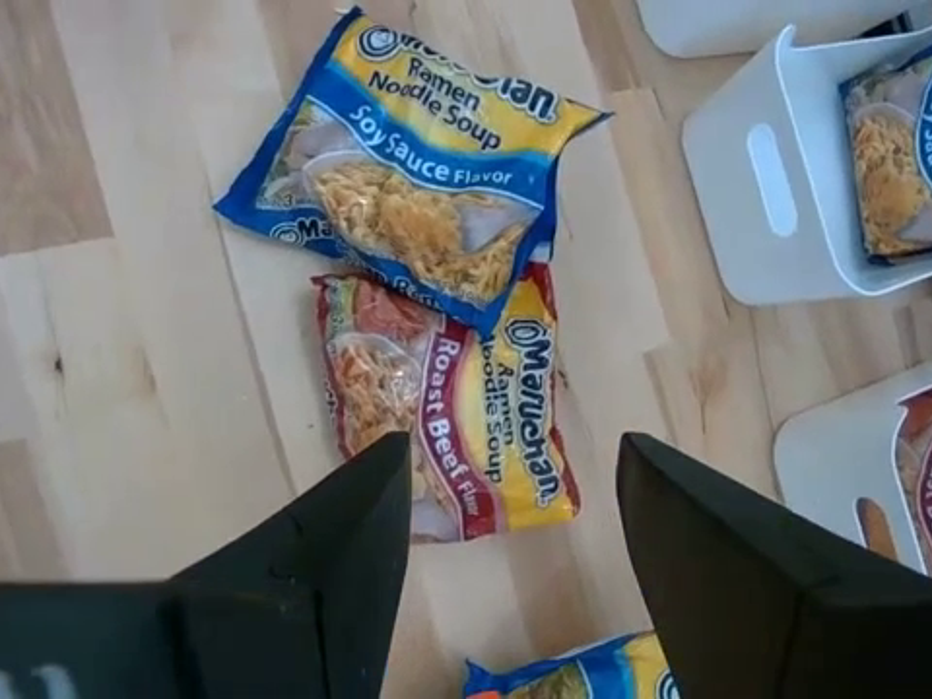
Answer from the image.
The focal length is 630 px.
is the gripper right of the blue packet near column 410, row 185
Yes
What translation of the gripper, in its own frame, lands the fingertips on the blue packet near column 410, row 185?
31 mm left, 29 mm up and 176 mm forward
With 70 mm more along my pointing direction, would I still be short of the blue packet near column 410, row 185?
Yes
